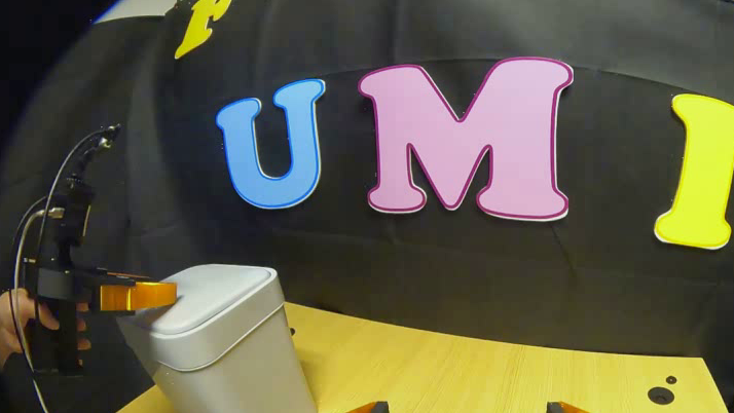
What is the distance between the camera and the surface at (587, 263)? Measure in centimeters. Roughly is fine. Approx. 45 cm.
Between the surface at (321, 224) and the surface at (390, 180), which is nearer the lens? The surface at (390, 180).
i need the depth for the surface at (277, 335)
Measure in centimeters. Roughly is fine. Approx. 40 cm.
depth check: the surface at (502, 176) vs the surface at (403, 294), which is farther The surface at (403, 294).
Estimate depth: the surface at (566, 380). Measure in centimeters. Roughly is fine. Approx. 42 cm.
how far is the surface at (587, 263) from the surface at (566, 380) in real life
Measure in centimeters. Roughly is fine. Approx. 25 cm.
